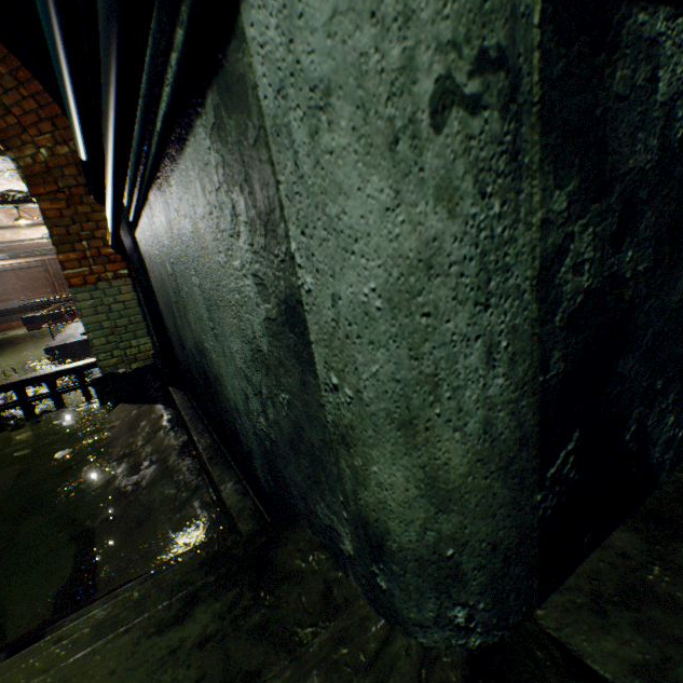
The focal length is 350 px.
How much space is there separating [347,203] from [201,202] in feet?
1.83

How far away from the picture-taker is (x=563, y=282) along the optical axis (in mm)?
471

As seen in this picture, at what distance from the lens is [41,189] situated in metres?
3.75

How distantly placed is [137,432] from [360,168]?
3.46 m

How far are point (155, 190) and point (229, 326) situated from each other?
0.70 metres

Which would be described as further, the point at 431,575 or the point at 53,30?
the point at 53,30

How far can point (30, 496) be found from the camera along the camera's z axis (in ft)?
9.02

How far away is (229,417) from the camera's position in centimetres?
138

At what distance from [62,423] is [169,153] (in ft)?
15.2

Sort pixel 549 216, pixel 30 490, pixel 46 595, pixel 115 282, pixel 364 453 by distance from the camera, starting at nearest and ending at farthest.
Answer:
pixel 549 216 → pixel 364 453 → pixel 46 595 → pixel 30 490 → pixel 115 282

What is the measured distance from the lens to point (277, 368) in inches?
27.2

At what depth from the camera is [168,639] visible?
2.13 feet

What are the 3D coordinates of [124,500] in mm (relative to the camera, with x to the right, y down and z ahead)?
(-1427, 1046, 2274)

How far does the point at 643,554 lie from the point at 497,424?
51cm

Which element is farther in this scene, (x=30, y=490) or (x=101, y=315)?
(x=101, y=315)

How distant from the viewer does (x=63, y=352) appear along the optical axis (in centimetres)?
1014

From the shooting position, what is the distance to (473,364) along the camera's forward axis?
16.7 inches

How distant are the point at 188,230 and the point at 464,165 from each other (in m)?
0.88

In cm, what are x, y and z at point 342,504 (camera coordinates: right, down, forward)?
(0, 29, 61)

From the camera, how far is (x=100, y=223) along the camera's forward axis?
396 cm

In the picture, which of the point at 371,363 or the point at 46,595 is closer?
the point at 371,363

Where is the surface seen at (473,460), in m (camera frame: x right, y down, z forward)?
(0.18, 0.16, 0.46)

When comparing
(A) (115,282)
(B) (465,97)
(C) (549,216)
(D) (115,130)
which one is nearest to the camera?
(B) (465,97)
